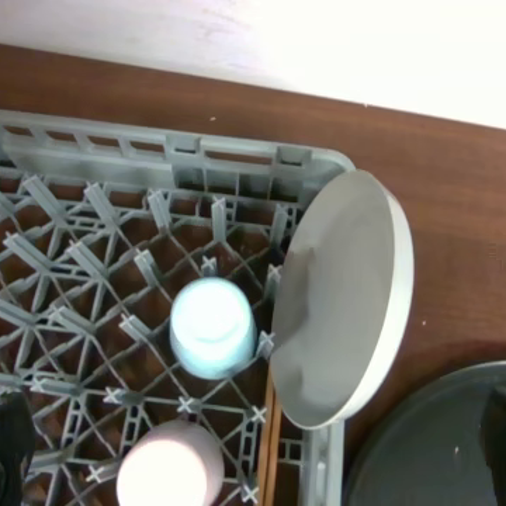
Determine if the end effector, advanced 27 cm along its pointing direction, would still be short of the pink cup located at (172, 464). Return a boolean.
False
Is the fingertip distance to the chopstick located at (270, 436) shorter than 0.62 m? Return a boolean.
True
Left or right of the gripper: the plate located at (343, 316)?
Right
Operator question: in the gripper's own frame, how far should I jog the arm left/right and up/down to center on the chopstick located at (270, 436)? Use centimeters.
0.8 cm to the right; 23.4 cm down
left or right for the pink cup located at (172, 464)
Left
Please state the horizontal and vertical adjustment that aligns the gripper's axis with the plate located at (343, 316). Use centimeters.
6.0 cm to the right; 11.5 cm down
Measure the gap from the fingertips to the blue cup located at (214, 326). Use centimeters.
23.3 cm
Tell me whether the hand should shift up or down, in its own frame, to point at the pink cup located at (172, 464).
Down
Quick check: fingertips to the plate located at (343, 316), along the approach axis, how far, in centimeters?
20.7 cm
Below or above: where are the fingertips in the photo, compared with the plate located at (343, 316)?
Below
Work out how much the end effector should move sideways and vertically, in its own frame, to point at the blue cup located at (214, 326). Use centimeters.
3.3 cm to the left; 11.7 cm down
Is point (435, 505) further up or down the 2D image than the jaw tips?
Down
